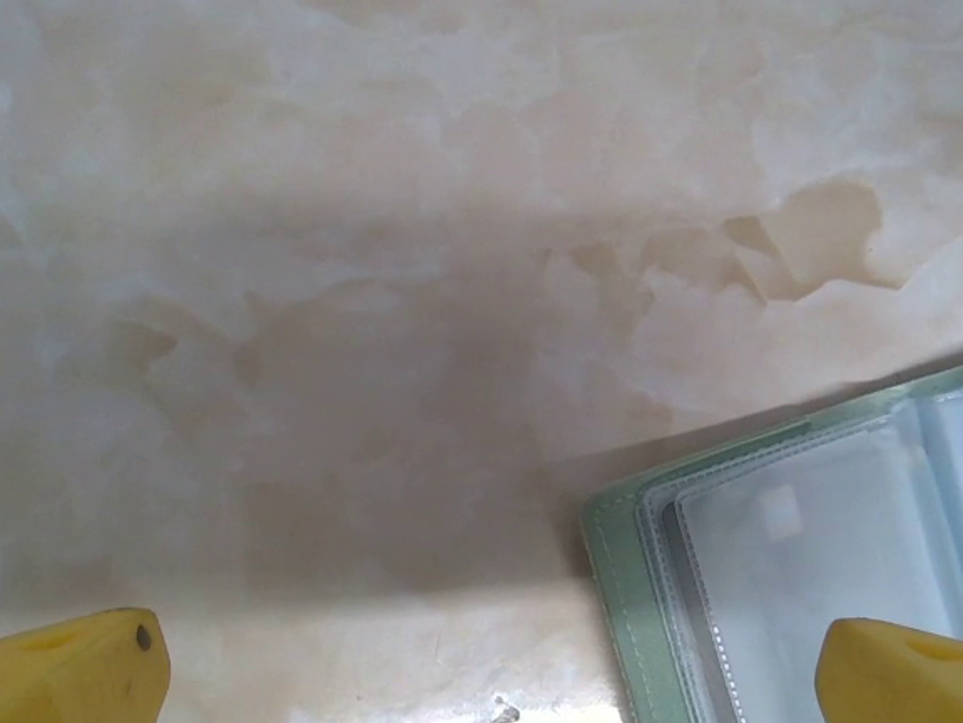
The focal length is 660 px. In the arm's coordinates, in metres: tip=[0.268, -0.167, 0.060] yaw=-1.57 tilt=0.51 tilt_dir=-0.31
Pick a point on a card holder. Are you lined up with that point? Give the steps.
Card holder: at (749, 605)
Going straight down, the gripper lands at: (454, 572)
Offset right in the picture ≈ 0.067 m
Offset up in the picture ≈ -0.009 m
Picture right, in the arm's axes = (cos(yaw), sin(yaw)) = (cos(-1.57), sin(-1.57)) = (0.001, -1.000)
Picture up, in the arm's axes = (-sin(yaw), cos(yaw)) = (1.000, 0.001)
Move = offset right · picture right + offset up · picture up = 0.067 · (0.001, -1.000) + (-0.009) · (1.000, 0.001) = (-0.009, -0.067) m
Target = tip + move = (0.268, -0.167) + (-0.009, -0.067) = (0.259, -0.234) m
Length of the move = √((-0.009)² + (-0.067)²) = 0.068 m
Lined up (within 0.02 m)? 0.068 ≥ 0.02, so no
